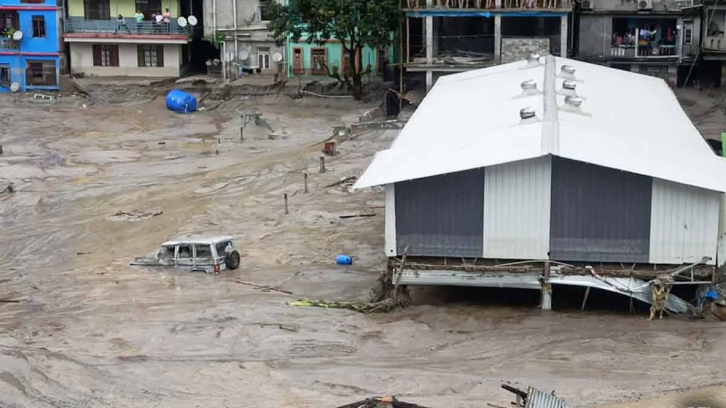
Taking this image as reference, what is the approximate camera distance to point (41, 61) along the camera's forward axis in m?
68.2

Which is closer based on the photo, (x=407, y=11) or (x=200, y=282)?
(x=200, y=282)

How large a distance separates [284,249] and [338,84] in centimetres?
2823

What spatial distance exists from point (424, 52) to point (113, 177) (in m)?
18.3

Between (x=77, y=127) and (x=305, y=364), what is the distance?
34.7 meters

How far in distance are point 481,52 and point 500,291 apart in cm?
2924

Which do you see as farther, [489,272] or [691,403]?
[489,272]

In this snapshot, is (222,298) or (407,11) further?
(407,11)

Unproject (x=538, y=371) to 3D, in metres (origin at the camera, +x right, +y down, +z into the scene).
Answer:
(3.60, 3.44, 26.17)

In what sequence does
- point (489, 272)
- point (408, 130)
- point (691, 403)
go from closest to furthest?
point (691, 403), point (489, 272), point (408, 130)

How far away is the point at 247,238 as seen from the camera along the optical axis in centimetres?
3884

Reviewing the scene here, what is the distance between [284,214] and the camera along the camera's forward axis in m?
41.7

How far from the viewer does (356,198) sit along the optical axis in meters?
43.5

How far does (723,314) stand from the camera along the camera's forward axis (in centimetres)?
2992

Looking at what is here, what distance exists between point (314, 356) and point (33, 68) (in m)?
45.4

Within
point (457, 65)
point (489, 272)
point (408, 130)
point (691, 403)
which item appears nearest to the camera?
point (691, 403)

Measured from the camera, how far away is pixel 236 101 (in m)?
63.2

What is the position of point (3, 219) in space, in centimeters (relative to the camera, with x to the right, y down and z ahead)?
(-1196, 50, 4228)

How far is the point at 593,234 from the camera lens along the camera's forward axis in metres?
30.4

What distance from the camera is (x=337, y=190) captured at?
44.6 m

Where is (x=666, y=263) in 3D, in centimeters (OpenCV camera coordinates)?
(721, 141, 3022)

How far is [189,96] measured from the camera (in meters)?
62.4

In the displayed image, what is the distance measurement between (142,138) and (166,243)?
21.2m
